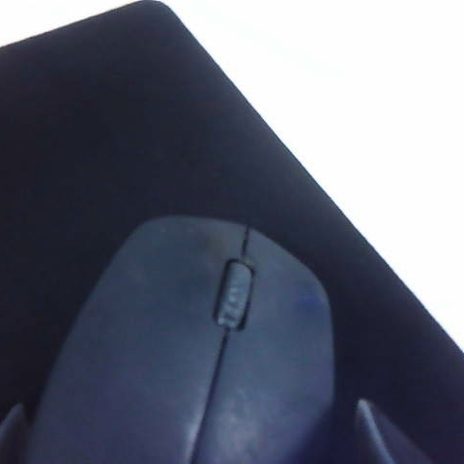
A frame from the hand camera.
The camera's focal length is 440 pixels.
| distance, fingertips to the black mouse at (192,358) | 0.5 in |
